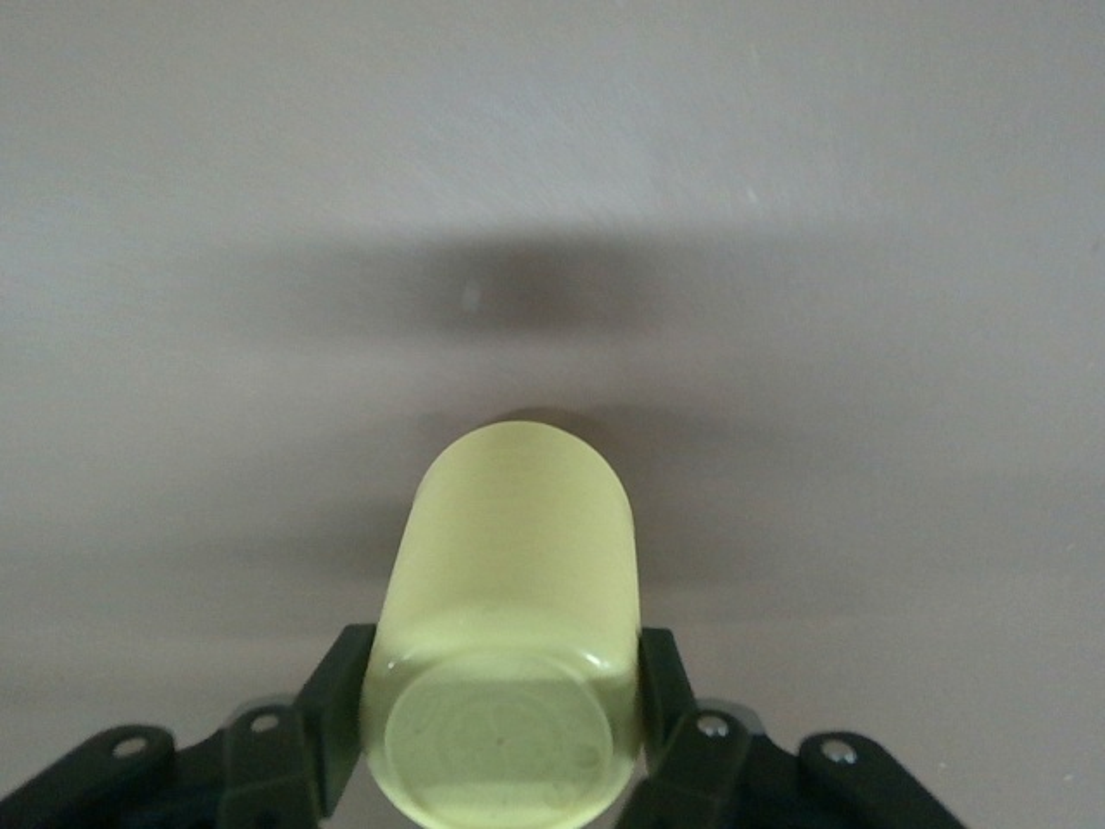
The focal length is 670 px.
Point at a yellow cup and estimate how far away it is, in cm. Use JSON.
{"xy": [501, 717], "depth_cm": 12.7}
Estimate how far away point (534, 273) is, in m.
0.21
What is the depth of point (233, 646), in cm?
24.4
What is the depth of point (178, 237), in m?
0.21
